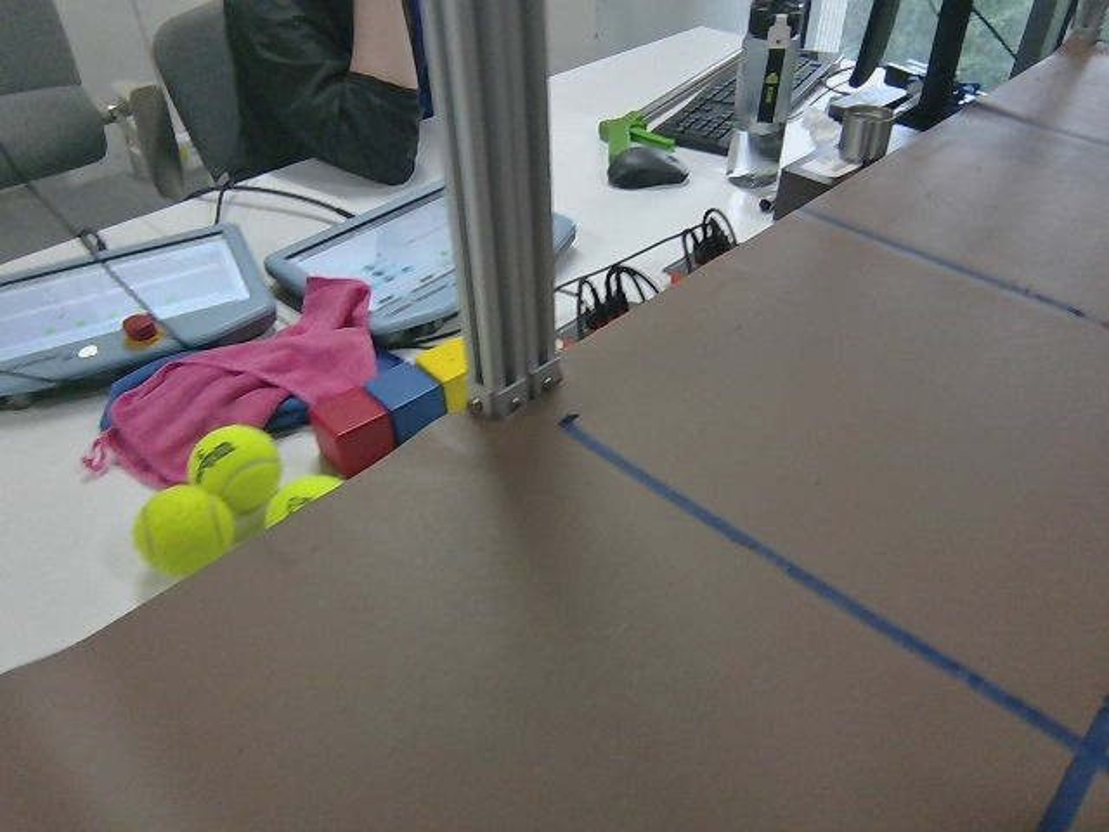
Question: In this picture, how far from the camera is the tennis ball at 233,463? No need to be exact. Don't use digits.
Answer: Twenty-four inches.

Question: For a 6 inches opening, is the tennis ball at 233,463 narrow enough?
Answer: Yep.

